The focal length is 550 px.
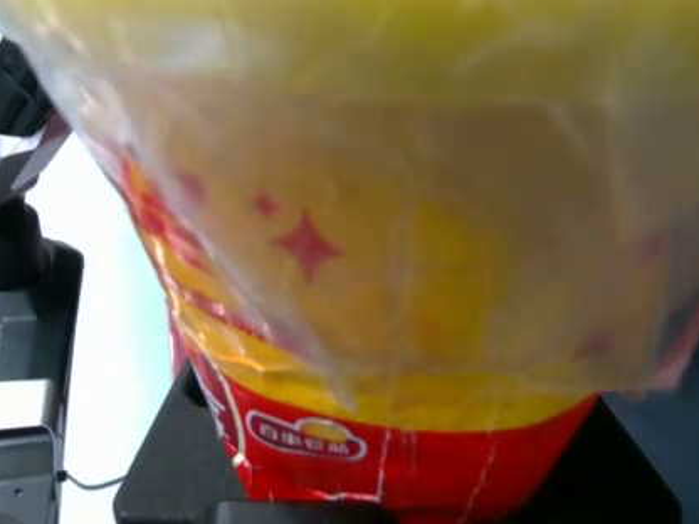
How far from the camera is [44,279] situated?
55.4cm

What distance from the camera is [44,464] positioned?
1.396 feet

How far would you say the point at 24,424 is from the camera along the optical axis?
427 millimetres

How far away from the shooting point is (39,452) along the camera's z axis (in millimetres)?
426

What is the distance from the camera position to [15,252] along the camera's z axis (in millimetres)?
521

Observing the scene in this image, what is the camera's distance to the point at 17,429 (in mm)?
424
